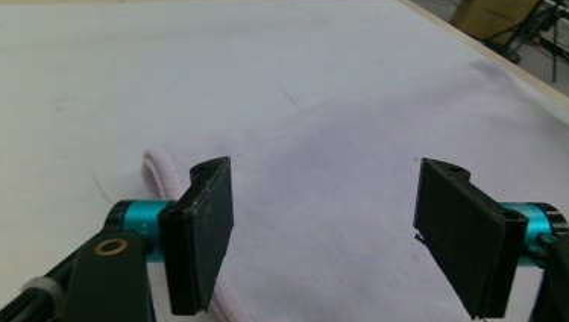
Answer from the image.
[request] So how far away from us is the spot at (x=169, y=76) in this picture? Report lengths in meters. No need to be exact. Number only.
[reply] 0.25
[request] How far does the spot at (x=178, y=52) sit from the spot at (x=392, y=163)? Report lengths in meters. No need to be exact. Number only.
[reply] 0.19
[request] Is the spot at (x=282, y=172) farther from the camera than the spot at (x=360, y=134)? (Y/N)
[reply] N.
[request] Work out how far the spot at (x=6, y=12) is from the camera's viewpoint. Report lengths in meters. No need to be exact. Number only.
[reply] 0.25
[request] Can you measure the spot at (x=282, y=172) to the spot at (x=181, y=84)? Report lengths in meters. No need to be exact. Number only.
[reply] 0.10
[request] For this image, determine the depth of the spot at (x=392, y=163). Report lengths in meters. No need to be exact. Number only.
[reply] 0.24
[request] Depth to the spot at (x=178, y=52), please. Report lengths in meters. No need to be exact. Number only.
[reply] 0.27
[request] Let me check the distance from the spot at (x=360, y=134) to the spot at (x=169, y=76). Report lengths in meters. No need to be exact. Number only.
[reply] 0.15
